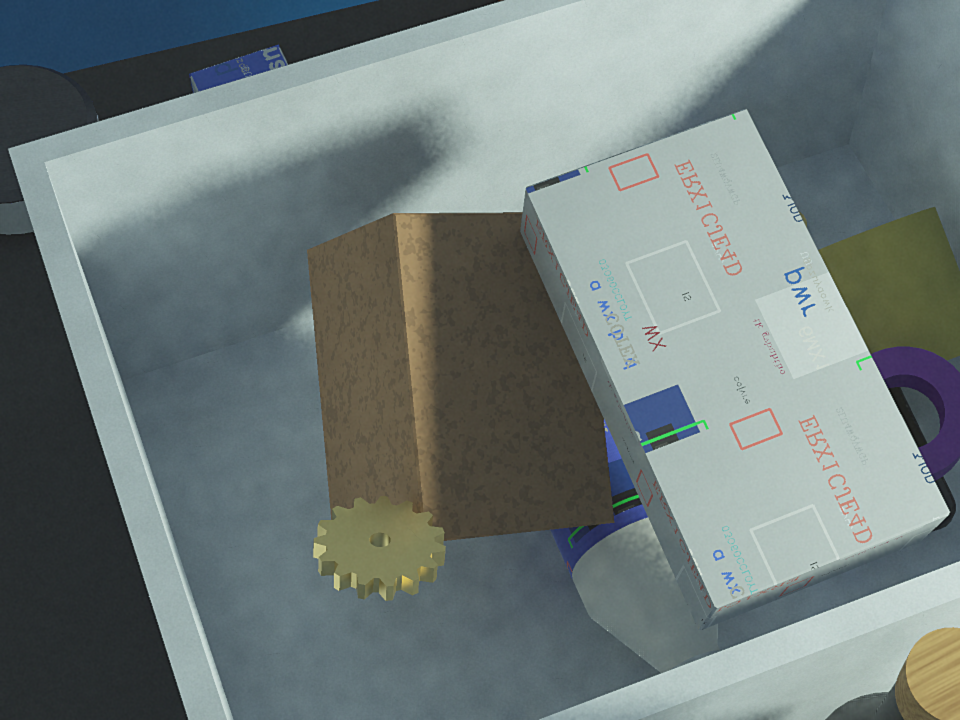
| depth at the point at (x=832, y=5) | 806 millimetres |
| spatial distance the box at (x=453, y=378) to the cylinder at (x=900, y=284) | 210 millimetres |
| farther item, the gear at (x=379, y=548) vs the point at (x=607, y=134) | The point at (x=607, y=134) |
